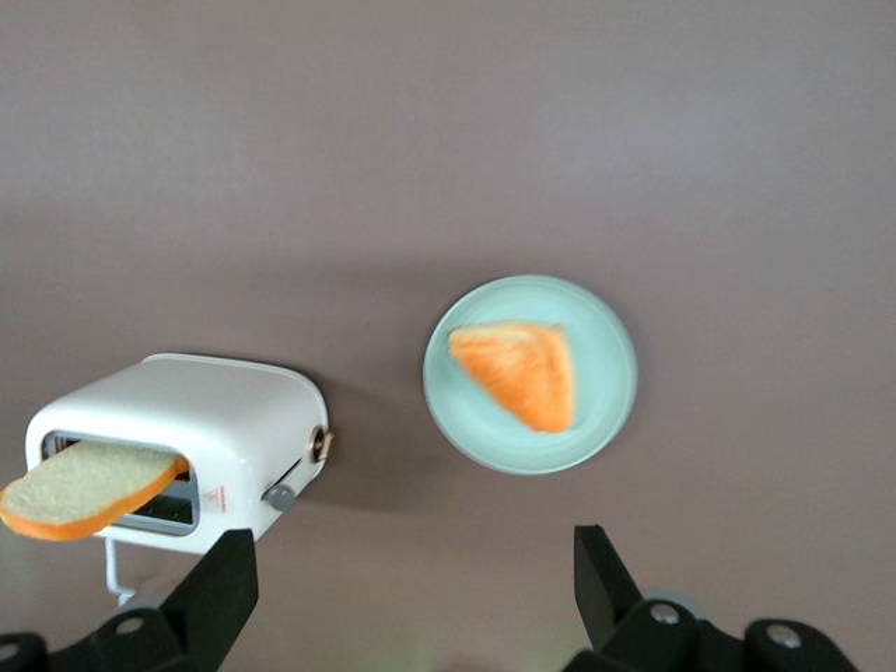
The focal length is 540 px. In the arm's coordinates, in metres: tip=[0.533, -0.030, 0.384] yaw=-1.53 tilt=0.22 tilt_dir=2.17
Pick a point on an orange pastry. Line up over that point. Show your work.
Orange pastry: at (517, 370)
Spot straight below the gripper: (519, 296)
Error right in the picture ≈ 0.001 m
Error up in the picture ≈ -0.062 m
Picture right, in the arm's axes = (cos(yaw), sin(yaw)) = (cos(-1.53), sin(-1.53)) = (0.041, -0.999)
Picture up, in the arm's axes = (-sin(yaw), cos(yaw)) = (0.999, 0.041)
Move = error right × picture right + error up × picture up = 0.001 × (0.041, -0.999) + (-0.062) × (0.999, 0.041) = (-0.062, -0.004) m
Goal = tip + move = (0.533, -0.030) + (-0.062, -0.004) = (0.471, -0.034) m
Length of the move = √((-0.062)² + (-0.004)²) = 0.062 m
Lined up already (within 0.02 m)? 0.062 ≥ 0.02, so no
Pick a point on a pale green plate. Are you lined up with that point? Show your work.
Pale green plate: at (602, 420)
Spot straight below the gripper: (519, 296)
Error right in the picture ≈ 0.084 m
Error up in the picture ≈ -0.123 m
Picture right, in the arm's axes = (cos(yaw), sin(yaw)) = (cos(-1.53), sin(-1.53)) = (0.041, -0.999)
Picture up, in the arm's axes = (-sin(yaw), cos(yaw)) = (0.999, 0.041)
Move = error right × picture right + error up × picture up = 0.084 × (0.041, -0.999) + (-0.123) × (0.999, 0.041) = (-0.119, -0.089) m
Goal = tip + move = (0.533, -0.030) + (-0.119, -0.089) = (0.414, -0.119) m
Length of the move = √((-0.119)² + (-0.089)²) = 0.149 m
Lined up (within 0.02 m)? 0.149 ≥ 0.02, so no
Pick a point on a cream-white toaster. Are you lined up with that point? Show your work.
Cream-white toaster: at (209, 415)
Spot straight below the gripper: (519, 296)
Error right in the picture ≈ -0.255 m
Error up in the picture ≈ -0.083 m
Picture right, in the arm's axes = (cos(yaw), sin(yaw)) = (cos(-1.53), sin(-1.53)) = (0.041, -0.999)
Picture up, in the arm's axes = (-sin(yaw), cos(yaw)) = (0.999, 0.041)
Move = error right × picture right + error up × picture up = -0.255 × (0.041, -0.999) + (-0.083) × (0.999, 0.041) = (-0.093, 0.251) m
Goal = tip + move = (0.533, -0.030) + (-0.093, 0.251) = (0.440, 0.221) m
Length of the move = √((-0.093)² + 0.251²) = 0.268 m
Lined up (within 0.02 m)? 0.268 ≥ 0.02, so no
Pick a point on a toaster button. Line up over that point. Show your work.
Toaster button: at (279, 496)
Spot straight below the gripper: (519, 296)
Error right in the picture ≈ -0.190 m
Error up in the picture ≈ -0.148 m
Picture right, in the arm's axes = (cos(yaw), sin(yaw)) = (cos(-1.53), sin(-1.53)) = (0.041, -0.999)
Picture up, in the arm's axes = (-sin(yaw), cos(yaw)) = (0.999, 0.041)
Move = error right × picture right + error up × picture up = -0.190 × (0.041, -0.999) + (-0.148) × (0.999, 0.041) = (-0.156, 0.184) m
Goal = tip + move = (0.533, -0.030) + (-0.156, 0.184) = (0.377, 0.154) m
Length of the move = √((-0.156)² + 0.184²) = 0.241 m
Lined up already (within 0.02 m)? 0.241 ≥ 0.02, so no
